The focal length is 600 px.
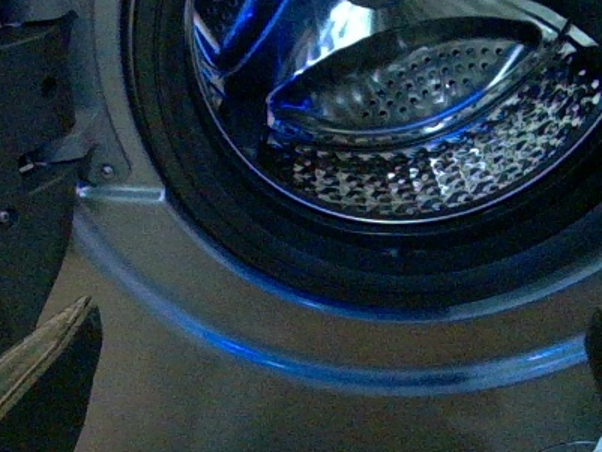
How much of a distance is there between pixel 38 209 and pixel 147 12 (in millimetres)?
128

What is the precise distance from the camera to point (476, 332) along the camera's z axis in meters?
0.46

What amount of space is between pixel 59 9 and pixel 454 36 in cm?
58.5

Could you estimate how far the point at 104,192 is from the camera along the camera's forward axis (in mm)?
394

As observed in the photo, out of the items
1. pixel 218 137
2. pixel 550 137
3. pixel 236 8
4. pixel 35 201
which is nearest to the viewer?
pixel 35 201

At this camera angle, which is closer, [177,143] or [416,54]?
[177,143]

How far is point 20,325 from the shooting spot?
0.35 metres

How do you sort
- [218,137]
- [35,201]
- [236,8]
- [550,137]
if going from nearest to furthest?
[35,201]
[218,137]
[550,137]
[236,8]

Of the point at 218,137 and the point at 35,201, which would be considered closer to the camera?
the point at 35,201

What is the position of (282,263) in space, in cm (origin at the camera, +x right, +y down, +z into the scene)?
(-1.3, 2.7, 43.9)

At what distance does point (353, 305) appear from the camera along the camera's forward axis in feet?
1.49

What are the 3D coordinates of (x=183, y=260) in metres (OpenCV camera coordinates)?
(-0.083, 0.024, 0.423)

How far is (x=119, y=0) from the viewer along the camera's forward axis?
1.058 feet

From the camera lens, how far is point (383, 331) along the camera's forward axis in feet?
1.51

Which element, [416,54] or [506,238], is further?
[416,54]

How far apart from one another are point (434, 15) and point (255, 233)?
1.554 feet

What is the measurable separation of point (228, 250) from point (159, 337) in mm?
95

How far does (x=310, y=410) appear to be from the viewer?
1.663ft

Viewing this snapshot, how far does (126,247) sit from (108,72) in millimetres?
127

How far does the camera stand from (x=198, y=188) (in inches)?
15.69

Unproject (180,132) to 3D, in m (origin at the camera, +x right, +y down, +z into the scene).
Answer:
(-0.077, -0.060, 0.382)

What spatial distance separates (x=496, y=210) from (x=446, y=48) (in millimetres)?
370

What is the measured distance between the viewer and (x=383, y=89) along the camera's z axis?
30.93 inches
